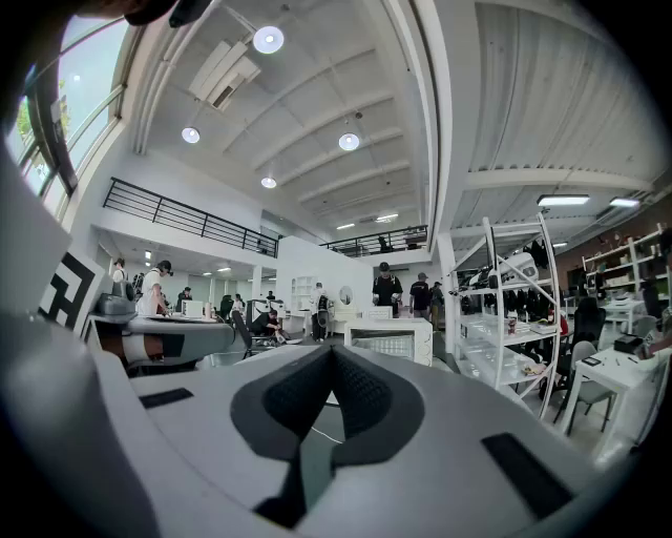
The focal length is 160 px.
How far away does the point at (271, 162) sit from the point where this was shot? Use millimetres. 5197 mm
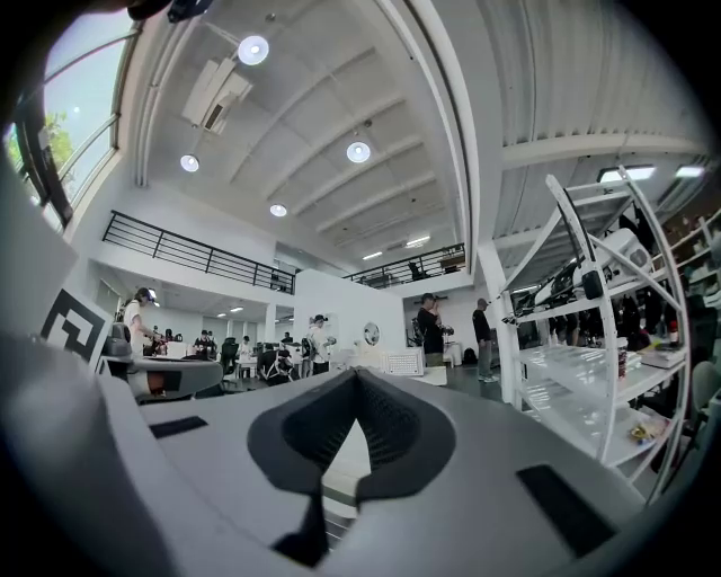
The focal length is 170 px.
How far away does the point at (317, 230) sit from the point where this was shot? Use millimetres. 7006 mm
